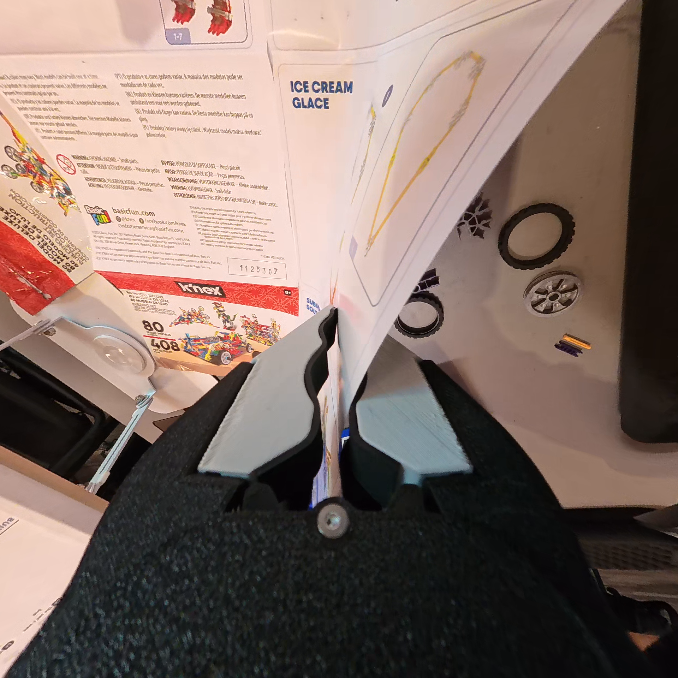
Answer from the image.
depth from camera for the unfolded instruction sheet near [422, 154]
Answer in m. Return JSON. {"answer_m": 0.091}
Given the surface at [18, 416] and the surface at [243, 301], return the one farther from the camera. Return JSON. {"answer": "surface at [18, 416]"}
Give me the range from the camera to the surface at [306, 236]. Answer in m. Return JSON. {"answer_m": 0.221}
Depth estimate for the surface at [499, 317], please. Answer in m. Return JSON. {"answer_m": 0.245}
I'm trying to tell which is farther from the camera, the surface at [101, 236] or the surface at [406, 65]. Return JSON. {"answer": "surface at [101, 236]"}
How far is the surface at [451, 317] from me, looking through this camera? Answer in m. Return JSON. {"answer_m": 0.253}
